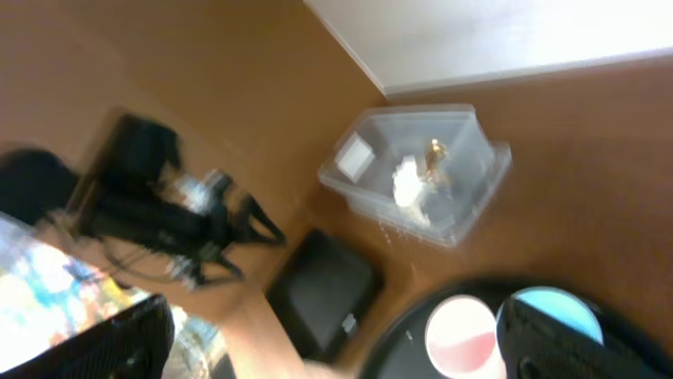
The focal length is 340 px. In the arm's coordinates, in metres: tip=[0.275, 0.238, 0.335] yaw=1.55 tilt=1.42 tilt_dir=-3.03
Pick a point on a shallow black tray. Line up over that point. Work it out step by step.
Shallow black tray: at (398, 359)
Where the gripper would land: below the picture
Offset right in the picture ≈ -0.184 m
Offset up in the picture ≈ 0.180 m
Picture right, in the arm's axes = (cos(yaw), sin(yaw)) = (cos(1.55), sin(1.55)) = (0.021, 1.000)
Picture up, in the arm's axes = (-sin(yaw), cos(yaw)) = (-1.000, 0.021)
Move = offset right × picture right + offset up × picture up = -0.184 × (0.021, 1.000) + 0.180 × (-1.000, 0.021) = (-0.184, -0.180) m
New position = tip + move = (0.275, 0.238) + (-0.184, -0.180) = (0.091, 0.058) m
Distance to move = √((-0.184)² + (-0.180)²) = 0.257 m
Lined up before the move (within 0.02 m)? 0.257 ≥ 0.02, so no
